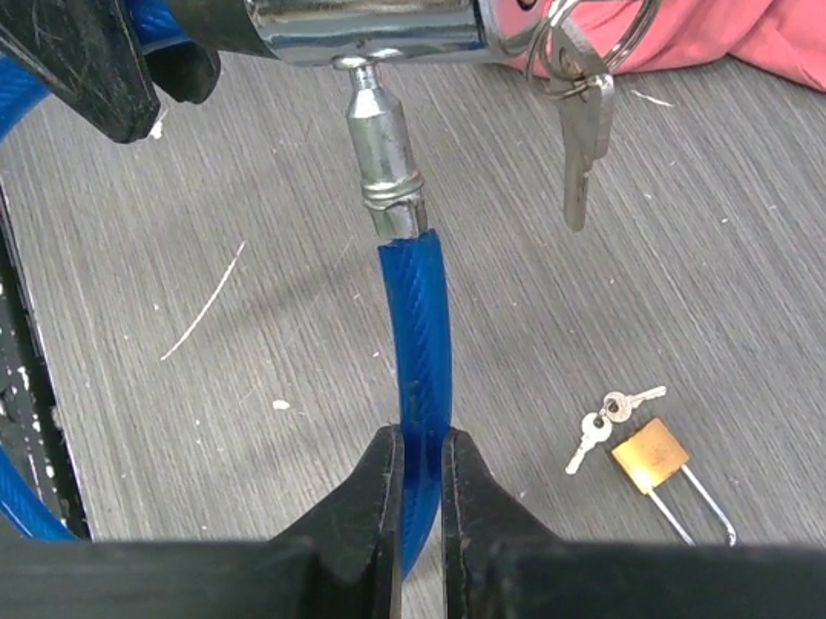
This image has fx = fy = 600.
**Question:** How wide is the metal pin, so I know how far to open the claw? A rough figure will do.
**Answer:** Probably around 10 mm.

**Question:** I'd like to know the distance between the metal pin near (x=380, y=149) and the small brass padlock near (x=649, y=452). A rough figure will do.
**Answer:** It's about 227 mm.

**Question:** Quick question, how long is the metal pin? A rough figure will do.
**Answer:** Somewhere around 30 mm.

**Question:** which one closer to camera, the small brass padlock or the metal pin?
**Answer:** The metal pin is nearer the lens.

